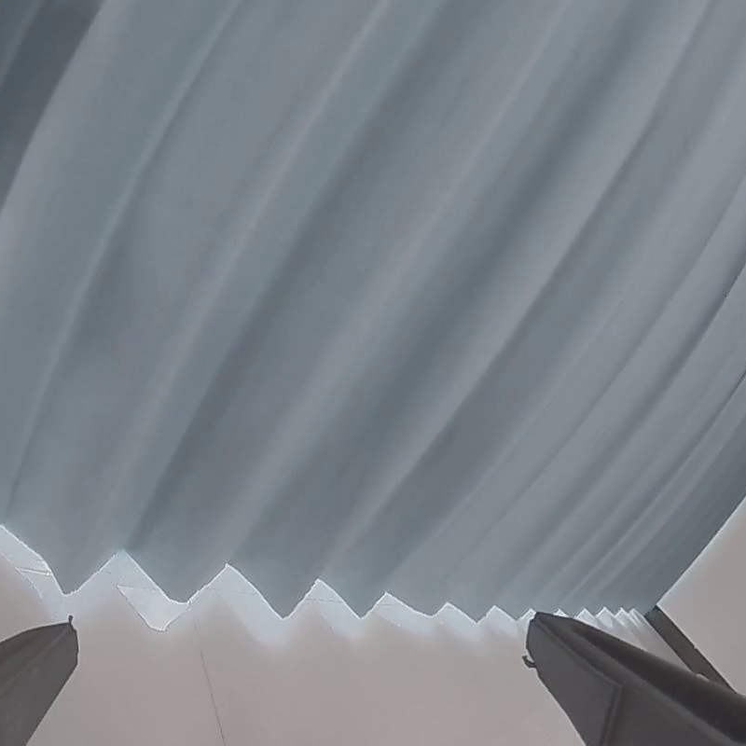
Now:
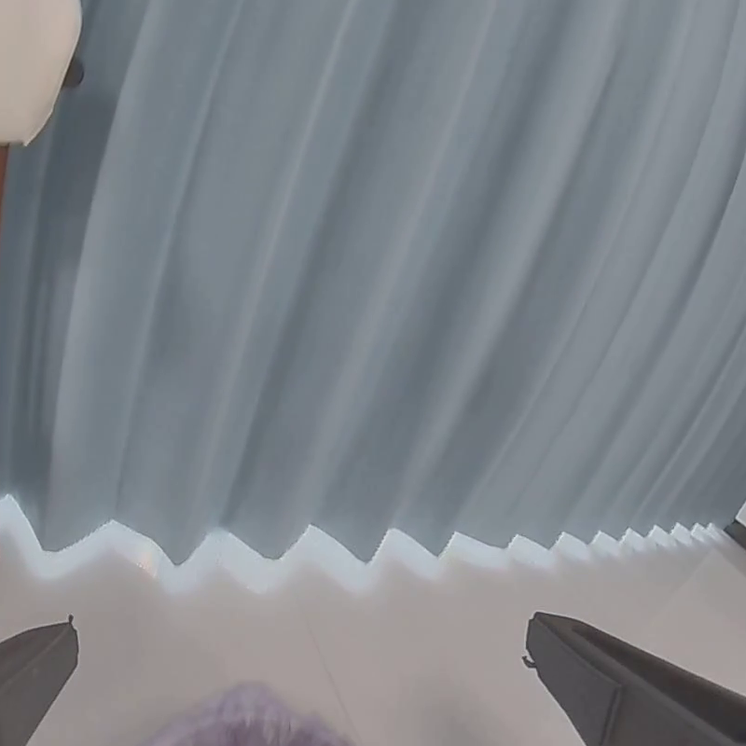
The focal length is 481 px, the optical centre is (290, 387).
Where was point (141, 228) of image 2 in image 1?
[93, 180]
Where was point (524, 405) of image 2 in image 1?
[486, 469]
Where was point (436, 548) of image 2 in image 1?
[361, 608]
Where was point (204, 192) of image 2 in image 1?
[180, 154]
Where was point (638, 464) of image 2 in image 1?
[581, 545]
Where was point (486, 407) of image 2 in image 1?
[444, 465]
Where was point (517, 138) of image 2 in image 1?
[542, 178]
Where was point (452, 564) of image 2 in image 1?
[376, 625]
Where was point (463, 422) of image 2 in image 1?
[417, 477]
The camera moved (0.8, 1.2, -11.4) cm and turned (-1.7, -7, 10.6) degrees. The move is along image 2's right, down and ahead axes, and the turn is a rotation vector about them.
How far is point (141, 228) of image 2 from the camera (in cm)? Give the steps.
Match in image 1: (93, 180)
Lens distortion: too large to triangulate
Depth by eye: about 56.6 cm
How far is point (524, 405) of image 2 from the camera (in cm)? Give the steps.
Match in image 1: (486, 469)
Lens distortion: too large to triangulate
Depth by eye: about 86.8 cm
